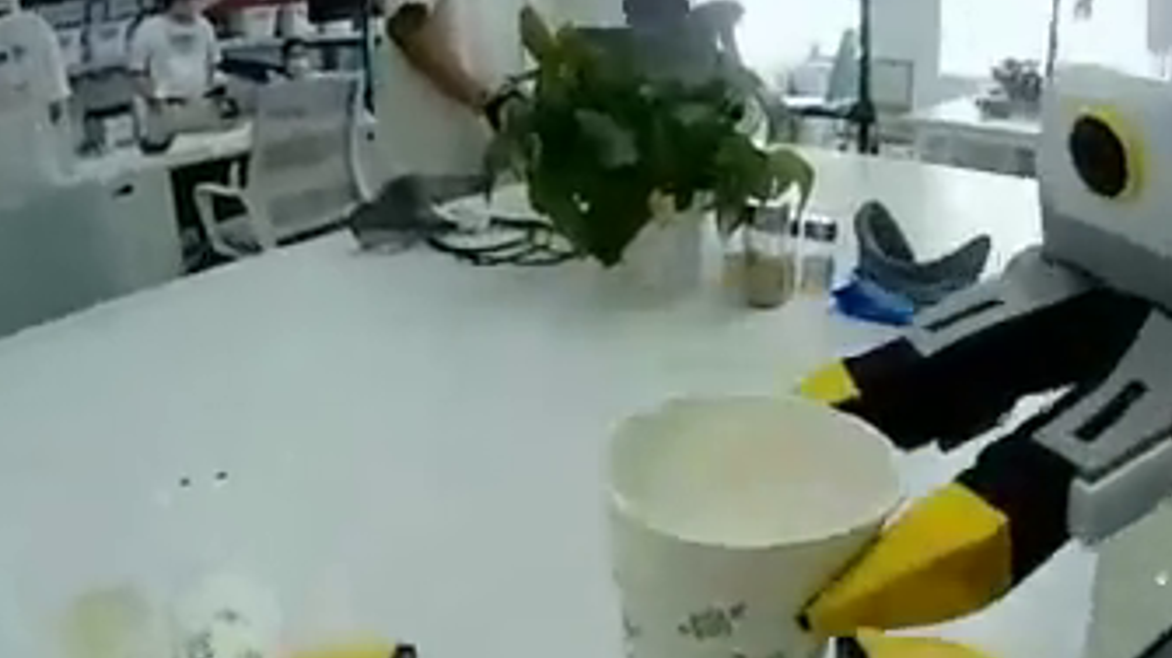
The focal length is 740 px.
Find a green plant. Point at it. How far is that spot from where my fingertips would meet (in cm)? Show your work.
Where the fingertips would meet: pixel (606, 588), depth ≈ 12.4 cm
Green plant: pixel (617, 145), depth ≈ 79.3 cm
Forward = object depth − fingertip depth = 79.3 − 12.4 = 66.9 cm
Right of the fingertips ≈ -0.1 cm
Down from the fingertips ≈ -22.0 cm
Straight-line distance = √(forward² + right² + down²) = √(66.9² + (-0.1)² + (-22.0)²) = 70.4 cm
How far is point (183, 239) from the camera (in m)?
2.604
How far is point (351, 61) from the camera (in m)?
4.545
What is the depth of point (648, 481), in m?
0.193
